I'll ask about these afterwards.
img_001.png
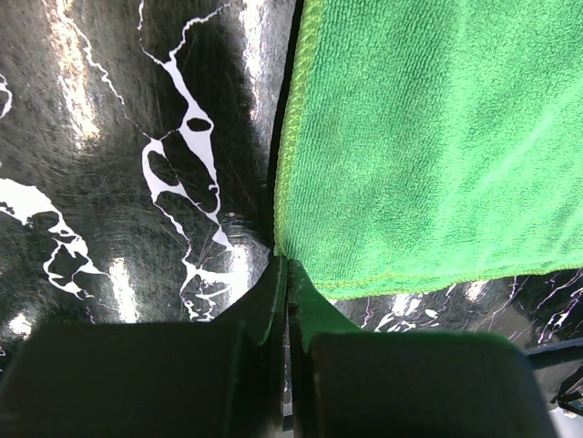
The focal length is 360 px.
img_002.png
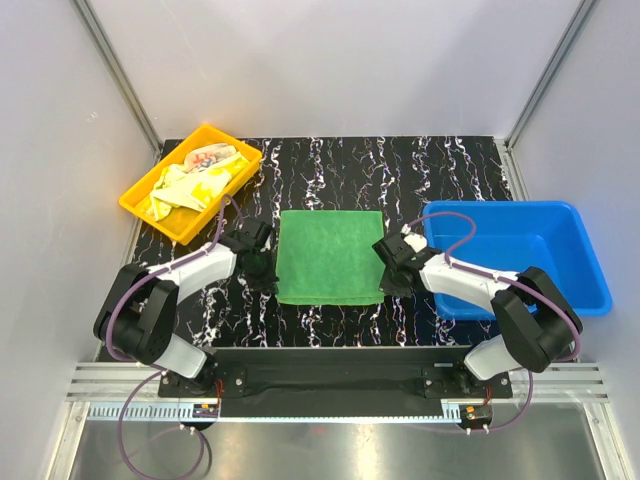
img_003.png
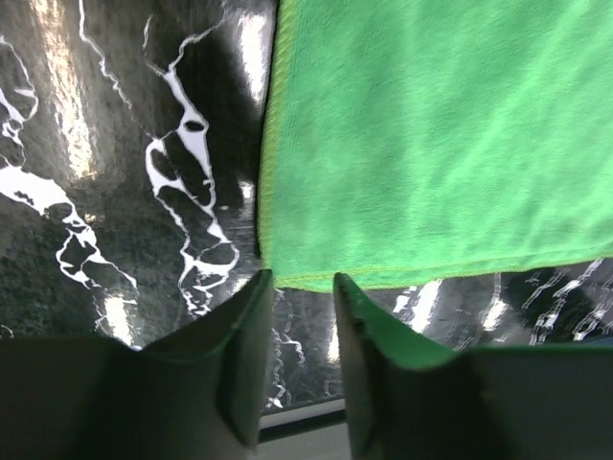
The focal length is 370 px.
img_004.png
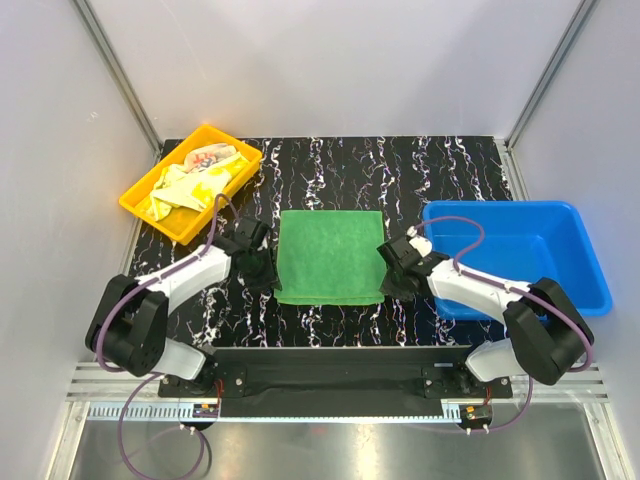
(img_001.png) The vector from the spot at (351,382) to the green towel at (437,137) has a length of 4.8 inches.
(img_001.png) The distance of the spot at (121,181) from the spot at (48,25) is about 1.8 inches.
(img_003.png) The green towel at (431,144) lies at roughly 6.7 inches from the camera.
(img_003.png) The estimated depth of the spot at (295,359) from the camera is 9.4 inches.
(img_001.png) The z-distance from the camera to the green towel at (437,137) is 5.2 inches.
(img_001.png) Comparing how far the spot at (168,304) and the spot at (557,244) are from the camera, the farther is the spot at (557,244).
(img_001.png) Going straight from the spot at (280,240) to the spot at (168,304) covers 2.3 inches.
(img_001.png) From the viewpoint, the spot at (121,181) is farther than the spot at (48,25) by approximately 1.2 inches.
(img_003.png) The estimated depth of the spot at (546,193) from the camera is 8.5 inches.
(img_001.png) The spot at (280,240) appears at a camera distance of 5.8 inches.
